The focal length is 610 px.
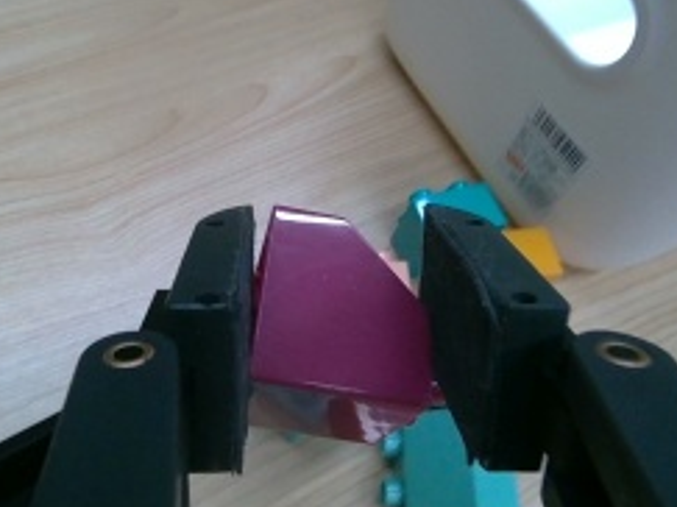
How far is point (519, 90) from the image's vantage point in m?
0.217

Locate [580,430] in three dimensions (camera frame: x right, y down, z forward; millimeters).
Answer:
(26, 19, 69)

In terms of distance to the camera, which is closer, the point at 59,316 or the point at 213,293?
the point at 213,293

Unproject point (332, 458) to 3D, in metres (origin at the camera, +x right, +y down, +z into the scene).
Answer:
(-0.003, 0.069, 0.208)

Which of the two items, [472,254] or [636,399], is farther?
[472,254]

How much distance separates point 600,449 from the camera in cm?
6.4

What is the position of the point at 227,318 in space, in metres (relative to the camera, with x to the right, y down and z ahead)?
(-0.014, 0.008, 0.073)

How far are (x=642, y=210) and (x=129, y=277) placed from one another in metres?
0.179

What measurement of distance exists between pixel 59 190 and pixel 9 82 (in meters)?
0.064

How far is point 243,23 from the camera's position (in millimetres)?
292

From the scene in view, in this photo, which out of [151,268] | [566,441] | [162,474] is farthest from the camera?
[151,268]

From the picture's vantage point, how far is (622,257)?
234 mm

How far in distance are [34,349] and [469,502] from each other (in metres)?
0.149

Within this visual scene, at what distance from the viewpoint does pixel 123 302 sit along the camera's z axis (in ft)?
0.713

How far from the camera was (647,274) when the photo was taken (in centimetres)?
26.7

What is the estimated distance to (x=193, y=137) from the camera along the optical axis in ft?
0.839

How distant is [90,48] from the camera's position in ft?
0.877

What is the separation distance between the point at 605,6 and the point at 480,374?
1.057 feet

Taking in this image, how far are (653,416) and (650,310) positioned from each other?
0.716ft

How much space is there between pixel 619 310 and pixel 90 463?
0.243 meters

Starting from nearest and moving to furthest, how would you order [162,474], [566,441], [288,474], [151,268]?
1. [162,474]
2. [566,441]
3. [288,474]
4. [151,268]

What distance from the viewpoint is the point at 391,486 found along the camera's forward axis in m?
0.195

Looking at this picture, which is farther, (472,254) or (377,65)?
(377,65)
